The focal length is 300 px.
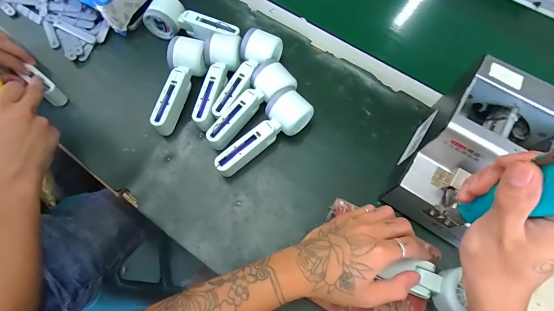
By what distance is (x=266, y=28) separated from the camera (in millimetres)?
552

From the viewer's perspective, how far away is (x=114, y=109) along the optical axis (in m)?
0.536

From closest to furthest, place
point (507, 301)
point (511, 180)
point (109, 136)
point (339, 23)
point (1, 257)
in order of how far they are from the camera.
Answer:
point (511, 180) < point (507, 301) < point (1, 257) < point (109, 136) < point (339, 23)

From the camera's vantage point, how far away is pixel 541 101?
330 millimetres

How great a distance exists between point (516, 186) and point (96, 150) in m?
0.564

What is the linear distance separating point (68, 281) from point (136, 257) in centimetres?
57.1

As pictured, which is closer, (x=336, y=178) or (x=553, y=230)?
(x=553, y=230)

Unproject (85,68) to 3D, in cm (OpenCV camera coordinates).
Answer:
(-35.3, -16.1, 54.5)

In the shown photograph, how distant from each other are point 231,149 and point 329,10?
65.88 inches

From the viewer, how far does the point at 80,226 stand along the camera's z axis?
1.972 ft

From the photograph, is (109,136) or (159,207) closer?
(159,207)

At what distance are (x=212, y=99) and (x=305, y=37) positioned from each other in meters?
0.221

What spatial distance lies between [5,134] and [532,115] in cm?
63.7

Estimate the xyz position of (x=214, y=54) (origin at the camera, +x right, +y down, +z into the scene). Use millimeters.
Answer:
(-101, -166, 482)

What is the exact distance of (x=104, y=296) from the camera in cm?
69.7

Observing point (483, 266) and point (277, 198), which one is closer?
point (483, 266)

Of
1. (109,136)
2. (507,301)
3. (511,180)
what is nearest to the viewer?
(511,180)

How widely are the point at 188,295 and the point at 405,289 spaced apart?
9.31 inches

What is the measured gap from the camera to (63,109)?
1.592 ft

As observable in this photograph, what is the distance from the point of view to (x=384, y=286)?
31.5 cm

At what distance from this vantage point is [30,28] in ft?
1.978

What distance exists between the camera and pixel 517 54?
159.1 cm

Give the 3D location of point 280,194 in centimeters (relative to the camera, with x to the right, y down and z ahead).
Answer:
(0.6, 5.9, 44.5)
